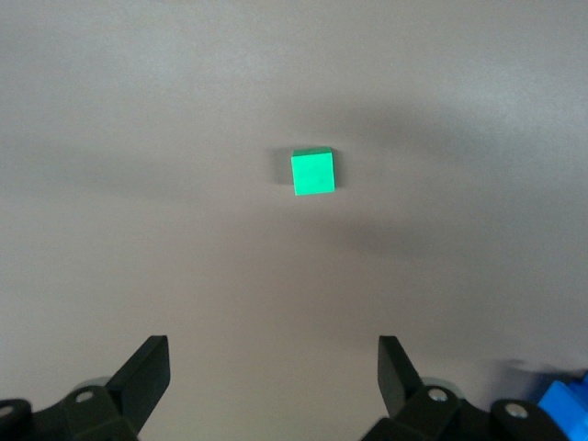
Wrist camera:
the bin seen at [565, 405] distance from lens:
0.37m
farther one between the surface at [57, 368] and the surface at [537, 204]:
the surface at [57, 368]
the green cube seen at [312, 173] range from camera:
0.31m
